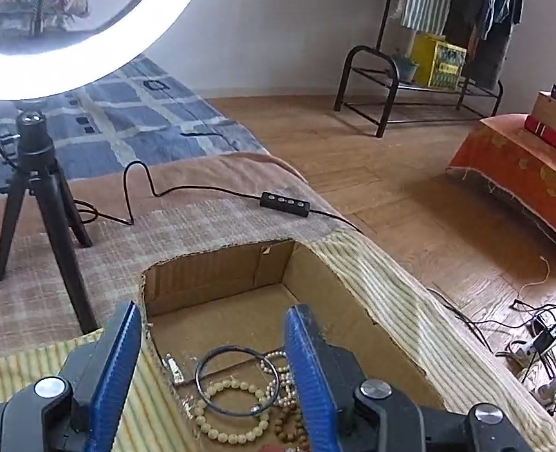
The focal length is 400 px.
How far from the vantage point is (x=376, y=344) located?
32.8cm

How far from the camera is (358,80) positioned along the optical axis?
7.239ft

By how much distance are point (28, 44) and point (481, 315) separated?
1.119 meters

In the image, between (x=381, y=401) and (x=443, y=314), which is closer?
(x=381, y=401)

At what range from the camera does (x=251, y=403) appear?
0.998 feet

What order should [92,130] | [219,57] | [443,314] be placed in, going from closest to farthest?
[443,314] → [92,130] → [219,57]

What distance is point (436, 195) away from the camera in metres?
1.482

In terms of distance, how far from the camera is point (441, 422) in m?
0.075

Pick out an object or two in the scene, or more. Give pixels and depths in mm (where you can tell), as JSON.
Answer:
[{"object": "shallow cardboard box", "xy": [208, 270], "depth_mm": 361}, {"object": "bangle", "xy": [237, 382]}]

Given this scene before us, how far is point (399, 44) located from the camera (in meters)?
1.976

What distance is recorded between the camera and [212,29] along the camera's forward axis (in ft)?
5.247

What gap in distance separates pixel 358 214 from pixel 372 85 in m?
1.361

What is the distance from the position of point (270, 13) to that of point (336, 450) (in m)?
1.941

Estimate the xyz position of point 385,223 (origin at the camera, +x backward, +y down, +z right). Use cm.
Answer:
(-123.8, -0.6, 34.4)

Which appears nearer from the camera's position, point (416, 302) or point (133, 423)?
point (133, 423)

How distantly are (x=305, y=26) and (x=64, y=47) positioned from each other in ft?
6.189

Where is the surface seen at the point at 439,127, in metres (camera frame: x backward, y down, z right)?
(-2.256, -0.583, 1.011)

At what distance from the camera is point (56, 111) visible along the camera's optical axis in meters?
0.713
